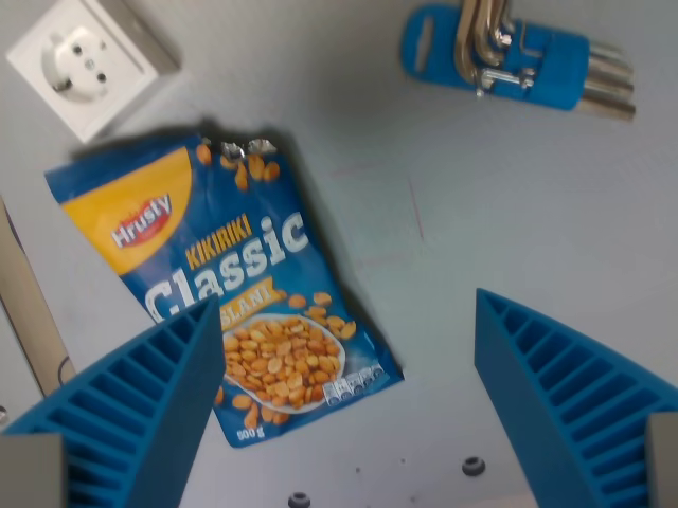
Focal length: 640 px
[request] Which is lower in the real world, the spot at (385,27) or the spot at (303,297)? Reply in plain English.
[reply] Of the spot at (385,27) and the spot at (303,297), the spot at (385,27) is lower.
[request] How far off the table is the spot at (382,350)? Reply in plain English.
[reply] Relative to the table, the height of the spot at (382,350) is 0.7 inches.
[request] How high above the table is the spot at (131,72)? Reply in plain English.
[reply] The spot at (131,72) is 1.7 inches above the table.
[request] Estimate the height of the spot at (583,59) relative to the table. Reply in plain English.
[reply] Measured up from the table, the spot at (583,59) is at 0.9 inches.
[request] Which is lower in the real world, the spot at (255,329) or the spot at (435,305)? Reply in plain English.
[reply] Of the spot at (255,329) and the spot at (435,305), the spot at (435,305) is lower.
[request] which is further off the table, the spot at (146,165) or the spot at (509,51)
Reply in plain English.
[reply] The one that's higher is the spot at (146,165).
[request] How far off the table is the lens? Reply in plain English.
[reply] The lens's height over the table is 16.4 inches.
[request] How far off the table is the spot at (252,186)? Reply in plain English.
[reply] Measured up from the table, the spot at (252,186) is at 1.7 inches.
